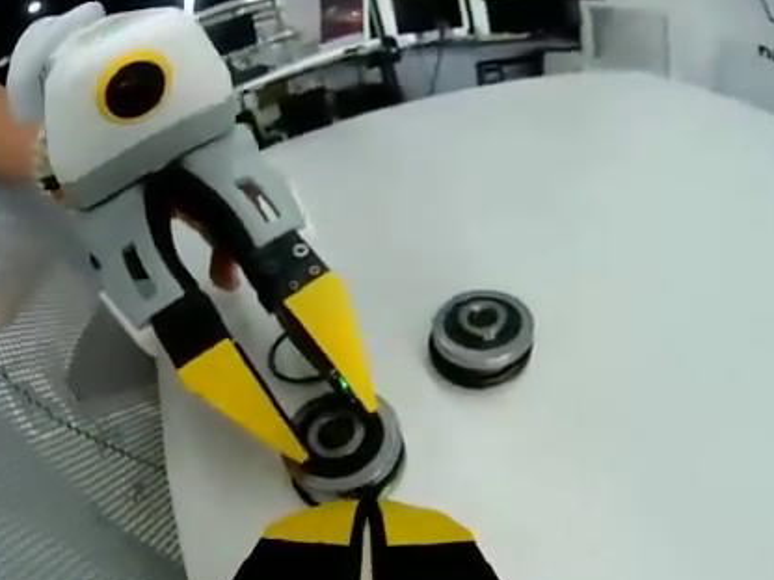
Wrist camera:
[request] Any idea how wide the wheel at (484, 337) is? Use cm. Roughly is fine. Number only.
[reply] 4
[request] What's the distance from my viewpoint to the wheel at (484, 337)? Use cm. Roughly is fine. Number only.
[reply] 15
